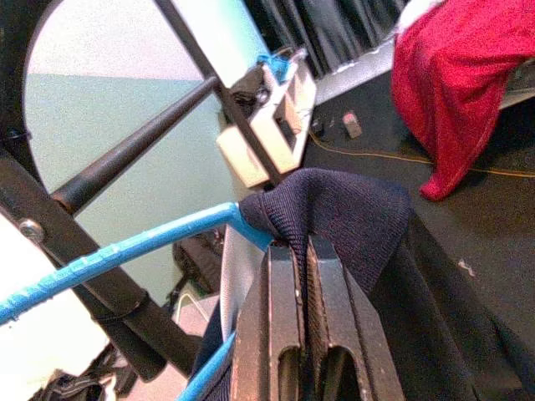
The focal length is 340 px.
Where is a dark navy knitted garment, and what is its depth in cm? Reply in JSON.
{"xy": [359, 212], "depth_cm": 10.9}
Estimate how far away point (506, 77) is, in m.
0.991
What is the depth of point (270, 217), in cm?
9.9
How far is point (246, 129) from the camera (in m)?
0.604
